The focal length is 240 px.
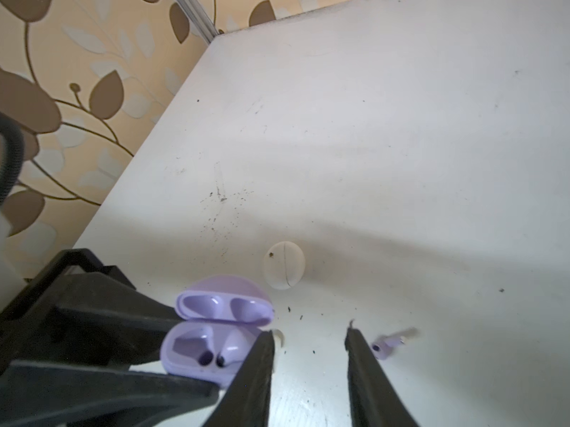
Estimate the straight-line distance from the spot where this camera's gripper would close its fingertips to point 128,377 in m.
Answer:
0.078

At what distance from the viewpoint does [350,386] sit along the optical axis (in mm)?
85

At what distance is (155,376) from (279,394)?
0.516ft

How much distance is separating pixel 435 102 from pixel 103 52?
0.692 m

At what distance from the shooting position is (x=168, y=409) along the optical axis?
0.121 m

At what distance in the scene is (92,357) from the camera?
145 mm

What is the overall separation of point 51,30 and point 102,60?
0.082 m

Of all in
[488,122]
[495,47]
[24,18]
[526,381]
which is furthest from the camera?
[24,18]

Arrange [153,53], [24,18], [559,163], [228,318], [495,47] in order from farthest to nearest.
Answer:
[153,53] → [24,18] → [495,47] → [559,163] → [228,318]

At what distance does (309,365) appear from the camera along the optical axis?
22.6cm

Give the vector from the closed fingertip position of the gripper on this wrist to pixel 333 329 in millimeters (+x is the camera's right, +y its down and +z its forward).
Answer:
(39, 56, 133)

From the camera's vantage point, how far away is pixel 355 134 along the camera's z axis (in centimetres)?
31.2

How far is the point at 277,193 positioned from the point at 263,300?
0.224 meters

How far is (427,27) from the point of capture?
0.333 meters

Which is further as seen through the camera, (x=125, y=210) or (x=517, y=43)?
(x=125, y=210)

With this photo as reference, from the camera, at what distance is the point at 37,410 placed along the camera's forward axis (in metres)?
0.100

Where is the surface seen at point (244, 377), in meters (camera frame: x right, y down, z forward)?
(-0.011, 0.044, 0.071)

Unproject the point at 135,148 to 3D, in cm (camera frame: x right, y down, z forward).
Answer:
(-38.3, -16.0, 66.0)

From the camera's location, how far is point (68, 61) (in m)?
0.534

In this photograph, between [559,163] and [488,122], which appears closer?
[559,163]

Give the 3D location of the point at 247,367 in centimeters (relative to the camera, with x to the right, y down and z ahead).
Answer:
(-1.1, 4.3, 7.5)

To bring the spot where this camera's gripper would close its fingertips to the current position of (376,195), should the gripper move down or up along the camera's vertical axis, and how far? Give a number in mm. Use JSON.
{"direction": "up", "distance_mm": 67}

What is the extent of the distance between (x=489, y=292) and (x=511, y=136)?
15.1 cm

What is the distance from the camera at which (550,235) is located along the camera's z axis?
0.572ft

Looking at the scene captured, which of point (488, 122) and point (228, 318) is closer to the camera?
point (228, 318)

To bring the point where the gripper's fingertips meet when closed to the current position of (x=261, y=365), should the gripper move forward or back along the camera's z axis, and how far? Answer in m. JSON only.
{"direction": "back", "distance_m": 0.020}

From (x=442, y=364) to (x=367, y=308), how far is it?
0.221 ft
